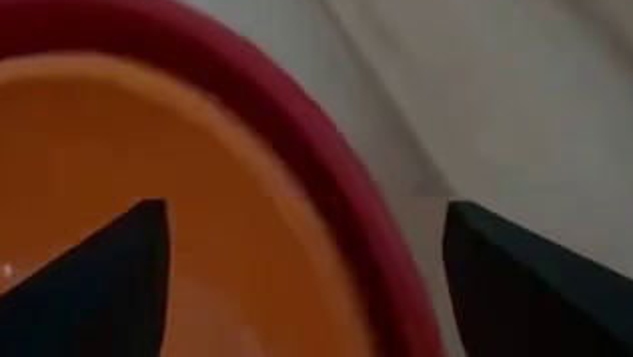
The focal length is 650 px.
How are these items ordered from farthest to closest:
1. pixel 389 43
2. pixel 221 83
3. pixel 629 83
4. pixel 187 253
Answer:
1. pixel 389 43
2. pixel 629 83
3. pixel 187 253
4. pixel 221 83

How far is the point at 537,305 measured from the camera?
8.1 centimetres

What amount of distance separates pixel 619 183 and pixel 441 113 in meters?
0.064

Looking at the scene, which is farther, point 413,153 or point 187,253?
point 413,153

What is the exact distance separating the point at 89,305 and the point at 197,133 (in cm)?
11.1

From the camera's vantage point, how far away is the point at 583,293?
0.076m

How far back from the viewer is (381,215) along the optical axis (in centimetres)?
14.4

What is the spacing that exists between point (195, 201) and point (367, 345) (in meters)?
0.077

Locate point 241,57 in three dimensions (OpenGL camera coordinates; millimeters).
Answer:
(-19, 30, -157)

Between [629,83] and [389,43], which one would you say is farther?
[389,43]

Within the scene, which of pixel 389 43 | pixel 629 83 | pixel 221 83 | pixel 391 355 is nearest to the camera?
pixel 391 355

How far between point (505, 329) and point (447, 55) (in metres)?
0.181

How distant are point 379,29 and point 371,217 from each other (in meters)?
0.141

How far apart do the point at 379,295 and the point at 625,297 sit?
72 millimetres

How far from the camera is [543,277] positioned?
0.262 feet

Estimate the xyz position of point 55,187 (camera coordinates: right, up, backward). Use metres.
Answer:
(-0.091, -0.003, -0.218)

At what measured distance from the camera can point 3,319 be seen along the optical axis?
0.207 feet

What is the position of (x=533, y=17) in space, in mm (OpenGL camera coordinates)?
(81, 61, -248)

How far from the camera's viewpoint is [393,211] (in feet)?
0.828

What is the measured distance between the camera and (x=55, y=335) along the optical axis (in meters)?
0.061

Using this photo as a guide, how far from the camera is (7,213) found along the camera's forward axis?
22.3 centimetres

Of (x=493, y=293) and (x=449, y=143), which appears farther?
(x=449, y=143)

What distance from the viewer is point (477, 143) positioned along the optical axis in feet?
0.811
